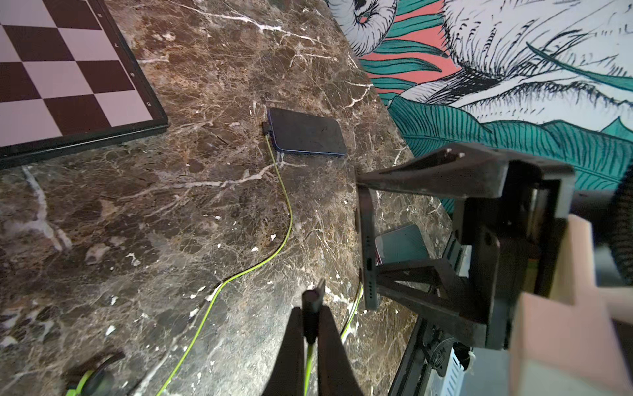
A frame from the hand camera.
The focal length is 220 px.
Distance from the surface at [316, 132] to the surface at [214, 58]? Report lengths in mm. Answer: around 181 mm
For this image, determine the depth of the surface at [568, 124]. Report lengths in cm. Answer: around 44.1 cm
